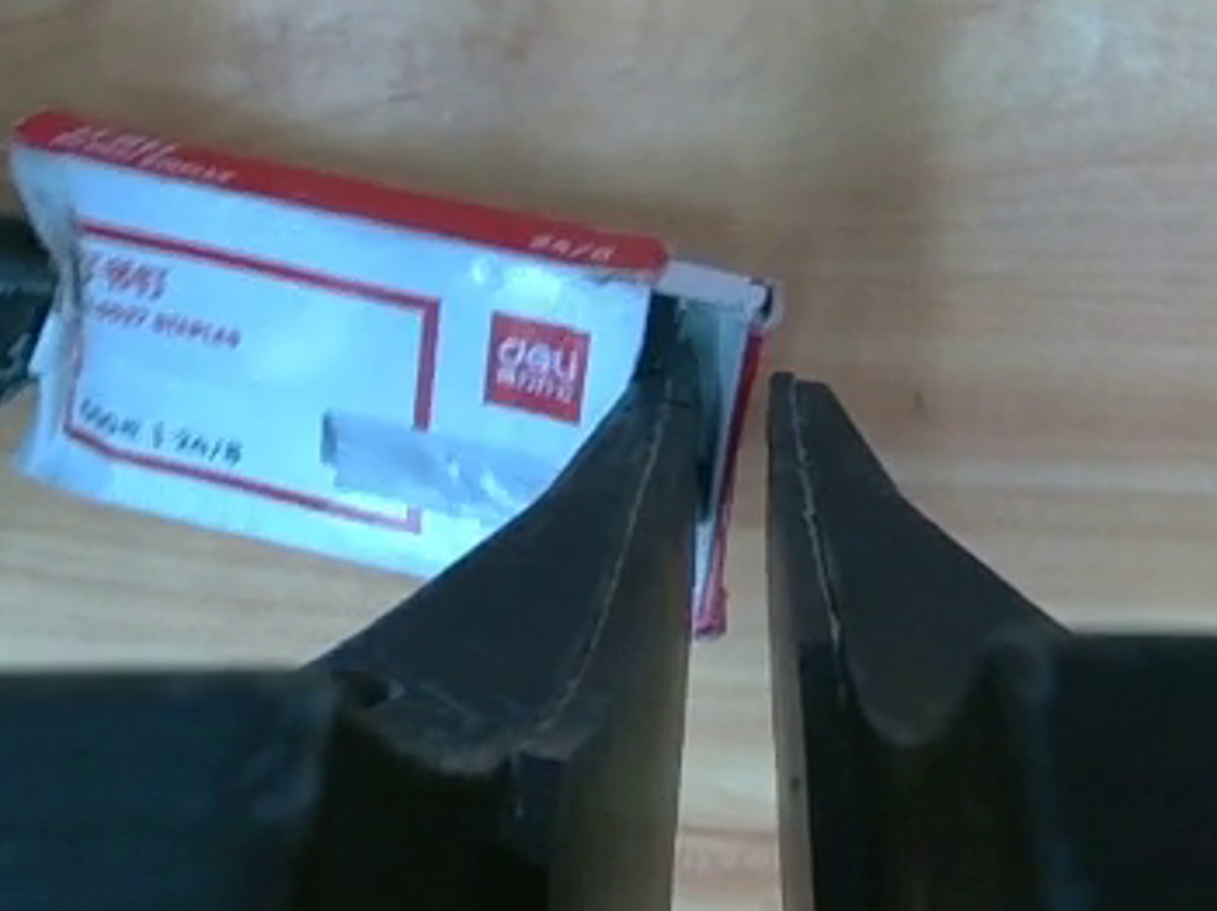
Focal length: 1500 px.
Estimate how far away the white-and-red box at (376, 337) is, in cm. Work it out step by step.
Real span ≈ 4.1 cm
Edges: (331, 553), (408, 192)
Span in the image = √((408 − 331)² + (553 − 192)²) = 369 px
Distance from the camera = focal length × real span ÷ span in the image = 1500 × 4.1 ÷ 369 = 16.7 cm
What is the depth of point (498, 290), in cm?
14.9
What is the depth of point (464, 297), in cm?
15.0
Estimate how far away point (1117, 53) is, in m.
0.151
